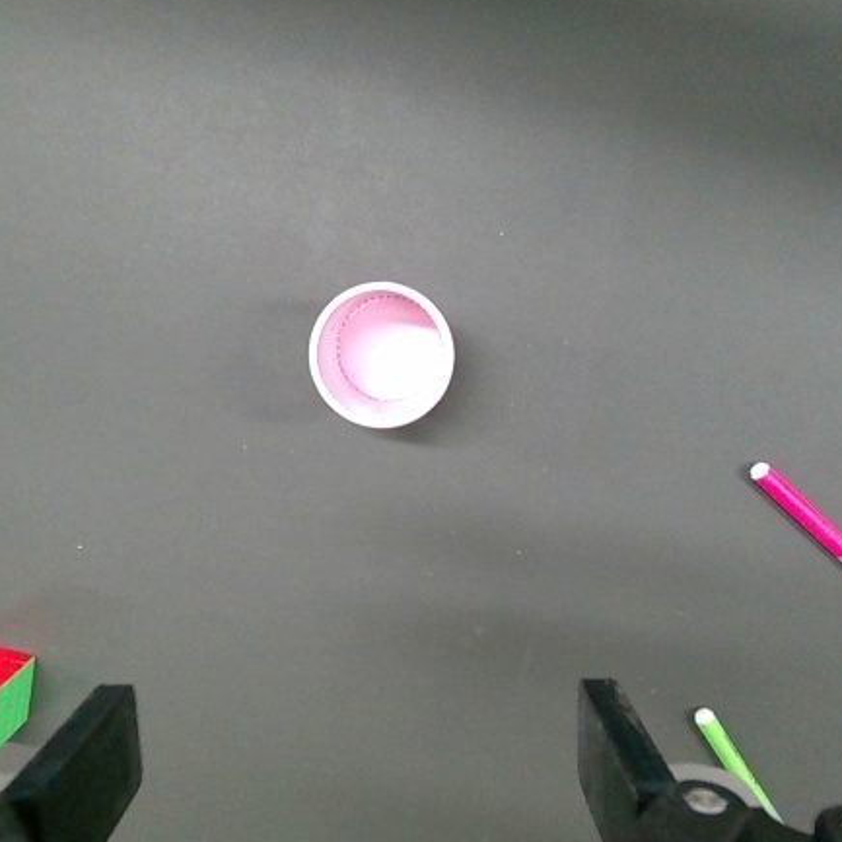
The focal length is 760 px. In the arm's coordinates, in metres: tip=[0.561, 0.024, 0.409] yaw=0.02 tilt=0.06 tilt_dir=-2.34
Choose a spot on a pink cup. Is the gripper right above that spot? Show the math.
Pink cup: at (384, 345)
Where the gripper would land: (418, 456)
Error right in the image ≈ -0.022 m
Error up in the image ≈ 0.083 m
Image right, in the arm's axes = (cos(yaw), sin(yaw)) = (cos(0.02), sin(0.02)) = (1.000, 0.020)
Image up, in the arm's axes = (-sin(yaw), cos(yaw)) = (-0.020, 1.000)
Move = error right × image right + error up × image up = -0.022 × (1.000, 0.020) + 0.083 × (-0.020, 1.000) = (-0.024, 0.083) m
Goal = tip + move = (0.561, 0.024) + (-0.024, 0.083) = (0.537, 0.107) m
Distance to move = √((-0.024)² + 0.083²) = 0.086 m
Lined up (within 0.02 m)? 0.086 ≥ 0.02, so no
